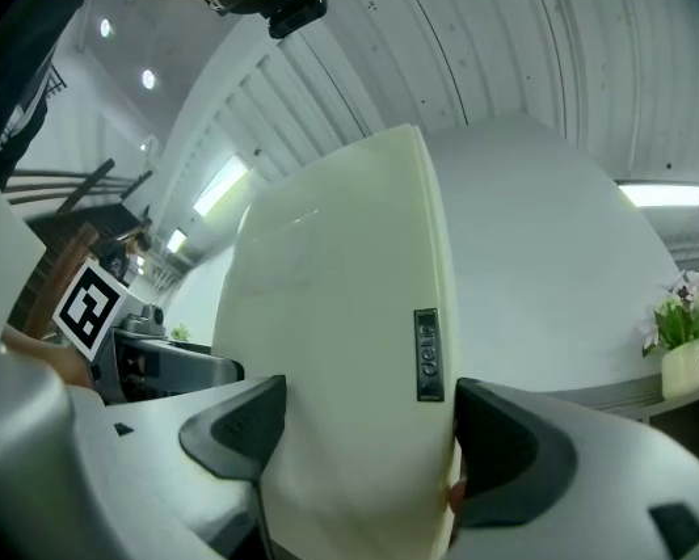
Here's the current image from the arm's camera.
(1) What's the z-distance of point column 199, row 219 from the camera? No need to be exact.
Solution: about 2886 mm
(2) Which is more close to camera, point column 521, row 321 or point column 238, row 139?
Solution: point column 521, row 321
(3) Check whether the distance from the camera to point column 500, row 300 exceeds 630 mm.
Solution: no
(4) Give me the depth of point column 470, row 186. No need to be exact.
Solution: about 686 mm
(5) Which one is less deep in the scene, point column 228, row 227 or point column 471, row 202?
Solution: point column 471, row 202
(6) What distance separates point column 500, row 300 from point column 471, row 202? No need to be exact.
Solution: about 429 mm
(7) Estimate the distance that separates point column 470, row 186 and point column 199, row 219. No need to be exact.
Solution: about 3791 mm
